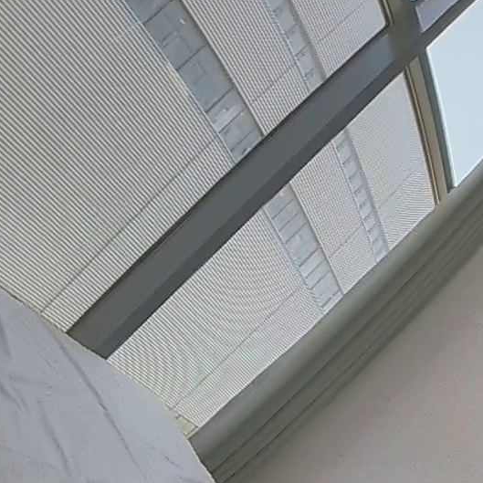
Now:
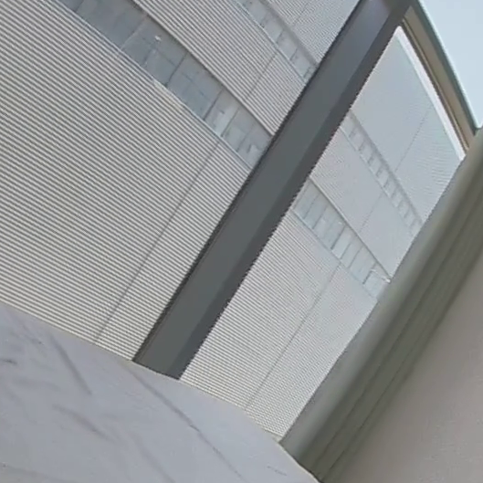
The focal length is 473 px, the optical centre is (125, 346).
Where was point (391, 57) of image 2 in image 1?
[387, 99]
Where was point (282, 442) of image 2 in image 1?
[192, 437]
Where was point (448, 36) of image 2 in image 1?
[444, 95]
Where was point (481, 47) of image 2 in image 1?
[479, 113]
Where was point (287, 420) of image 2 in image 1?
[205, 417]
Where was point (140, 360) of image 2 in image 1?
[73, 332]
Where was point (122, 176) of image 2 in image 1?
[98, 152]
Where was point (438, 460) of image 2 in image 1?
out of view
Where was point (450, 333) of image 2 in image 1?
[382, 372]
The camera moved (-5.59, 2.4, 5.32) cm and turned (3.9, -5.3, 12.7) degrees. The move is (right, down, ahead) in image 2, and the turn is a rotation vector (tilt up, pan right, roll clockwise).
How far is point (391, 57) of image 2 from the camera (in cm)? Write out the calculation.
Match in image 1: (387, 99)
Lens distortion: too large to triangulate
Depth ~ 141.8 cm
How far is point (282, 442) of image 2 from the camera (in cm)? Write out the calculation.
Match in image 1: (192, 437)
Lens distortion: too large to triangulate
Depth ~ 179.4 cm
